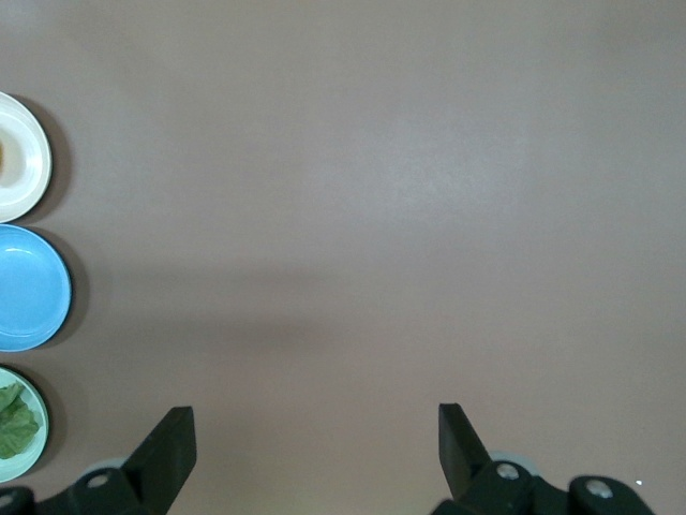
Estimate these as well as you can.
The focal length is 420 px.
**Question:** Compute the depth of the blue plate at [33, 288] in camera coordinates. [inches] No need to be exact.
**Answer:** ~26 in

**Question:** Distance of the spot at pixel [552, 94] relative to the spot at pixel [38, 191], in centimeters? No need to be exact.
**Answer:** ~78 cm

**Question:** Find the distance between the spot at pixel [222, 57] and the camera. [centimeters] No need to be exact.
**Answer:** ~61 cm

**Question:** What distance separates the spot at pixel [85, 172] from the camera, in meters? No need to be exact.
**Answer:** ~0.64 m

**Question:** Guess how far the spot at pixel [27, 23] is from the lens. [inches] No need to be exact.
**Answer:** ~24 in

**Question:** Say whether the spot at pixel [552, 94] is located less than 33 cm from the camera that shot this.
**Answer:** No

